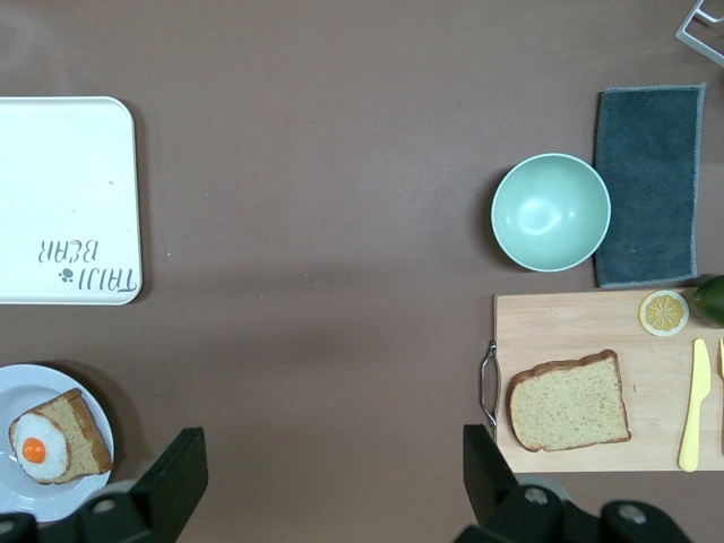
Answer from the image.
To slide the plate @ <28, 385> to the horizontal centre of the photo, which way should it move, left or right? right
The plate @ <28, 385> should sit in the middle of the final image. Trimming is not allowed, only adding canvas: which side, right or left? left
